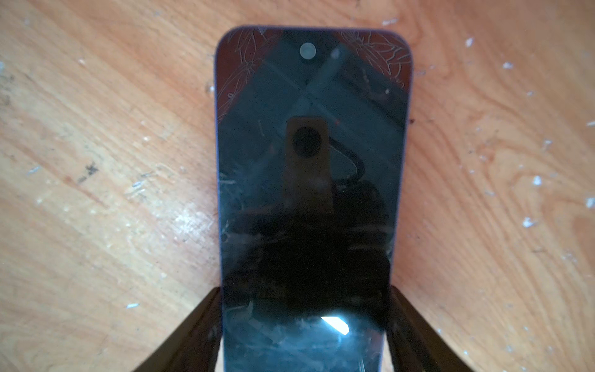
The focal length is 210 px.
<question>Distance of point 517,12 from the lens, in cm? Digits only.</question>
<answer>7.8</answer>
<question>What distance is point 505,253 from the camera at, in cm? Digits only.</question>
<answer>9.1</answer>
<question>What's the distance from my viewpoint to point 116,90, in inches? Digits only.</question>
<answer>3.1</answer>
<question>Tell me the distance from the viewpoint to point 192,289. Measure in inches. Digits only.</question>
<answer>3.6</answer>
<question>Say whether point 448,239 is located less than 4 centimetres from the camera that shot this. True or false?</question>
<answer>False</answer>
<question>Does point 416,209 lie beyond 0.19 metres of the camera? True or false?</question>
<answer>False</answer>
